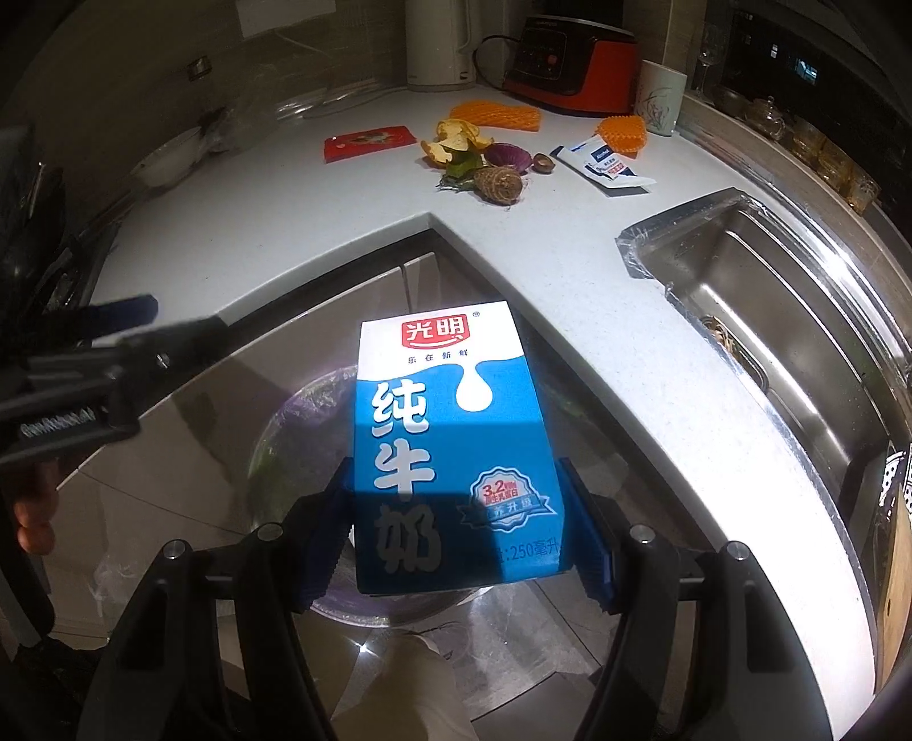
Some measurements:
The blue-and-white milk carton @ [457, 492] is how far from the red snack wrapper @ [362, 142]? 44.7 cm.
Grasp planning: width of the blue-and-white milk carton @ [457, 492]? 6.2 cm.
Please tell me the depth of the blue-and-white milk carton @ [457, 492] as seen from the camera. 10.0 cm.
